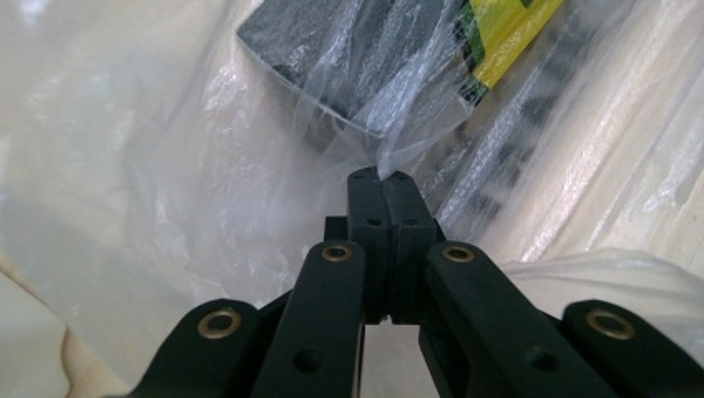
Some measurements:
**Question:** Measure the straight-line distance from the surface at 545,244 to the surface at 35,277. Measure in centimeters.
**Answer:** 19.3 cm.

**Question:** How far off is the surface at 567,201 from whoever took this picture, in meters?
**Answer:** 0.132 m.

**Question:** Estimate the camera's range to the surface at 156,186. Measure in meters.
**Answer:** 0.144 m.

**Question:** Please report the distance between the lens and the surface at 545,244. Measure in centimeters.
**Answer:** 12.9 cm.

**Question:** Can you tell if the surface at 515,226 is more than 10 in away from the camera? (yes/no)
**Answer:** No.

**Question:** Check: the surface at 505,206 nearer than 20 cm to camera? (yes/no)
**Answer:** Yes.

